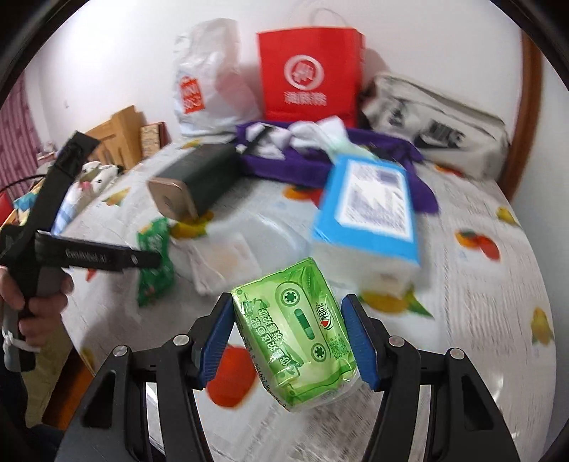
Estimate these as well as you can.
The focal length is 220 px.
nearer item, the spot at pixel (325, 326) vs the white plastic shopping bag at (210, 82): The spot at pixel (325, 326).
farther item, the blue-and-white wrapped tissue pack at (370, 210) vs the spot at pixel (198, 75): The spot at pixel (198, 75).
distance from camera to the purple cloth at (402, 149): 0.314 metres.
